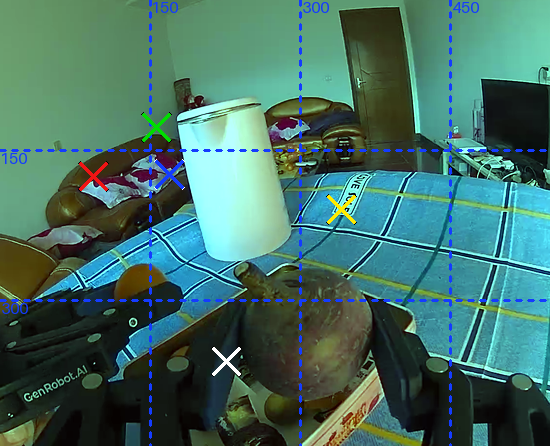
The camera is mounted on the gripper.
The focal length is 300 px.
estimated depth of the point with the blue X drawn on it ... 280 cm
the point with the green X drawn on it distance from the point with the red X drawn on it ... 167 cm
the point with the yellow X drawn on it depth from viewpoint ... 45 cm
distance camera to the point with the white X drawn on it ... 9 cm
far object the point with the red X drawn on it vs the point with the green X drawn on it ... the point with the green X drawn on it
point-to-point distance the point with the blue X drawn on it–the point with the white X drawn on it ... 295 cm
